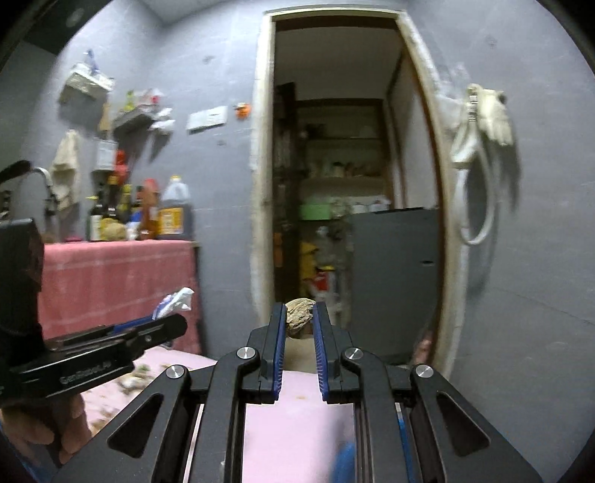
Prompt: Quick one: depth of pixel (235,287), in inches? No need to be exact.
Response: Roughly 32 in.

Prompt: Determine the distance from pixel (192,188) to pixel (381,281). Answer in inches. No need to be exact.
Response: It's about 38 in.

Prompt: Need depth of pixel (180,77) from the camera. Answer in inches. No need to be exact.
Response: I'd say 33 in.

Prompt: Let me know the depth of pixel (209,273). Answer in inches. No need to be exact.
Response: Pixel (209,273) sits about 32 in away.

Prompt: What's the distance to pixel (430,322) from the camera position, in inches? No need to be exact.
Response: 41 in.

